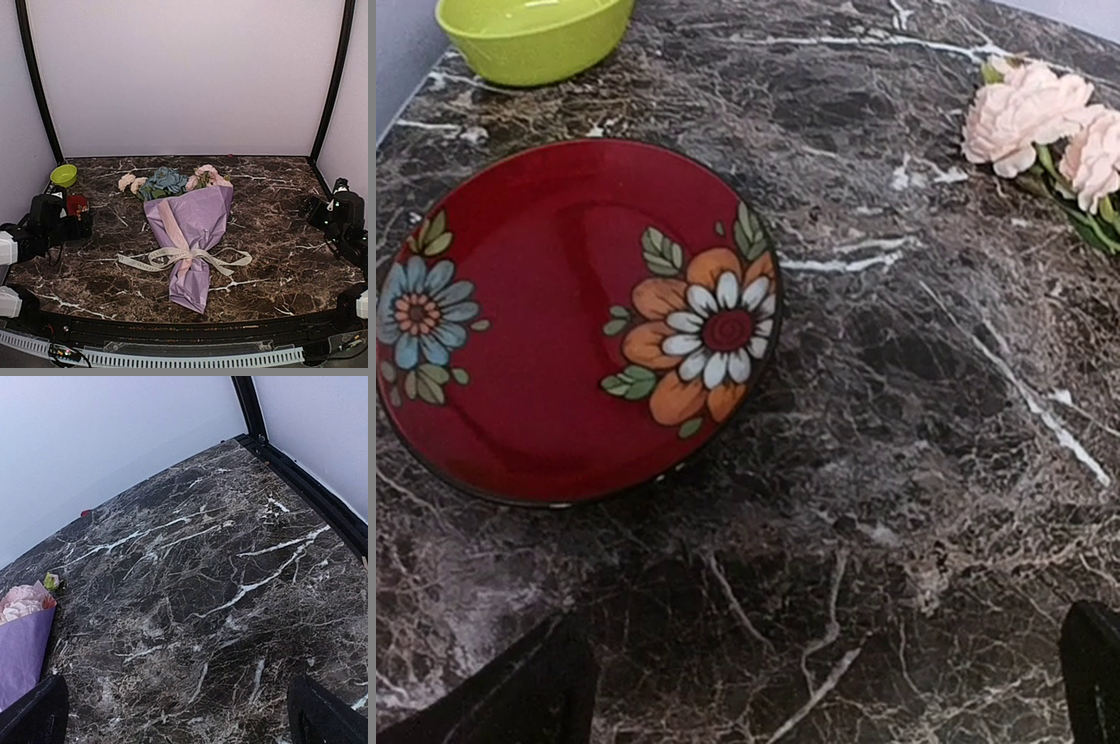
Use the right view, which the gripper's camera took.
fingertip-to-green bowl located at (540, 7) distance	14.1 inches
